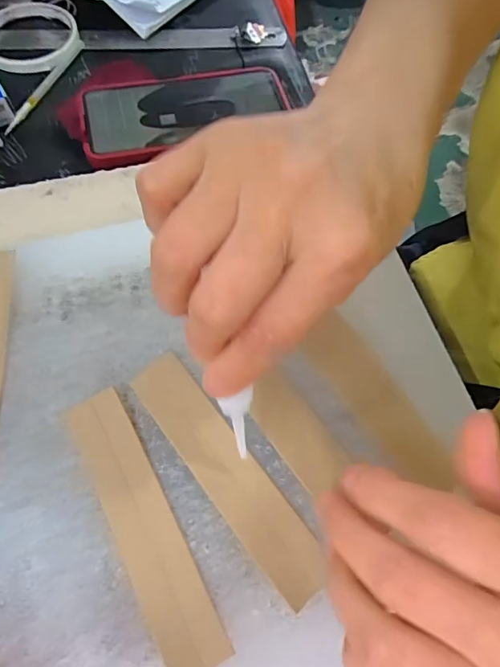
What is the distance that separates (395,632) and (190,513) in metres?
0.100

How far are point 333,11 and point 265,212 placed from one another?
81.73 inches

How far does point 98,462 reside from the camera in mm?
211

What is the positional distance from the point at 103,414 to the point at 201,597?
0.307ft

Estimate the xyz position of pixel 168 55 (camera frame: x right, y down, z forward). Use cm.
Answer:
(-7.6, -25.6, 41.3)

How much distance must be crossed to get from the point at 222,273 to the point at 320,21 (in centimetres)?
206.4

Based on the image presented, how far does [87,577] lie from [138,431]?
0.066m

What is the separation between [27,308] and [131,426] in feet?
0.300

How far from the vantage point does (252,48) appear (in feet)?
1.381

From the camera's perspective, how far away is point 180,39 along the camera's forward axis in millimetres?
418

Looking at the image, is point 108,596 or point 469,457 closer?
point 469,457

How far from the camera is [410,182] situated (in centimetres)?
16.1

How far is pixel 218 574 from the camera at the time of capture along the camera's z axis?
19.3 centimetres

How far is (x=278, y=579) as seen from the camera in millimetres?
190

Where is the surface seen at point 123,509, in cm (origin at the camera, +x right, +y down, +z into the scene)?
(-5.8, 8.1, 20.3)

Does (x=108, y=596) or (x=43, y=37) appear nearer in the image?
(x=108, y=596)

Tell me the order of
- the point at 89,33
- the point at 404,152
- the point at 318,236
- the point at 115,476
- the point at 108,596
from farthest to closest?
the point at 89,33 > the point at 115,476 > the point at 108,596 > the point at 404,152 > the point at 318,236

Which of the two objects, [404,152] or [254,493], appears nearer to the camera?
[404,152]

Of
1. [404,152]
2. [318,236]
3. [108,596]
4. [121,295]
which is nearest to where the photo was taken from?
[318,236]

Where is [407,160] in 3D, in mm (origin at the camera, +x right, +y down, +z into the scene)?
(55, -61, 160)

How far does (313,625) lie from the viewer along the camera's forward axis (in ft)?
0.609

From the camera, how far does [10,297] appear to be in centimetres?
24.5

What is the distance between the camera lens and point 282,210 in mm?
132
